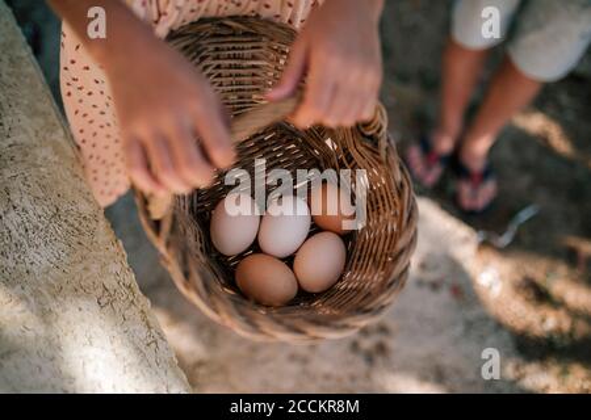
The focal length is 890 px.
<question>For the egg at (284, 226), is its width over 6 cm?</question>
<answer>nope</answer>
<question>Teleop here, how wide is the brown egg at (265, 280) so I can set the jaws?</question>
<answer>4.2 cm</answer>
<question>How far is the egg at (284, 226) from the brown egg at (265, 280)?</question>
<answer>5.9 cm</answer>
